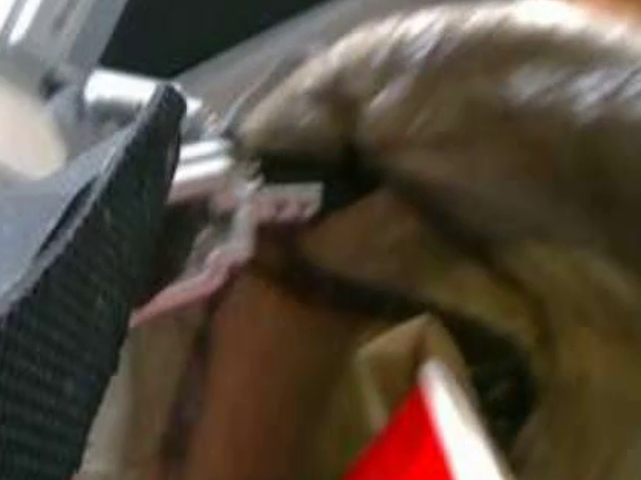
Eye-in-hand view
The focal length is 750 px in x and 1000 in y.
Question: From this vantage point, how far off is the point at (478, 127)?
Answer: About 26.6cm

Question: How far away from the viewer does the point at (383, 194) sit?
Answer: About 31.3cm

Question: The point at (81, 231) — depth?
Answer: About 9.6cm

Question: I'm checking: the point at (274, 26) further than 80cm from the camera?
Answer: Yep

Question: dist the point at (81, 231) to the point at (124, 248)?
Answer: About 1.2cm

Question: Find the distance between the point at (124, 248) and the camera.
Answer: About 10.8cm

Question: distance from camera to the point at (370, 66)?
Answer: About 25.9cm

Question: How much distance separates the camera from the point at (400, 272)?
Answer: About 35.0cm

